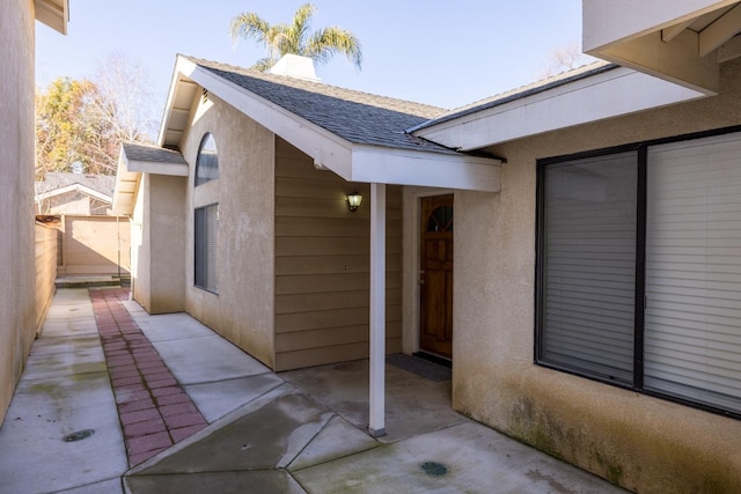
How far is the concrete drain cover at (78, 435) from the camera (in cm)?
406.6
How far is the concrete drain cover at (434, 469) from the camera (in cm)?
351.0
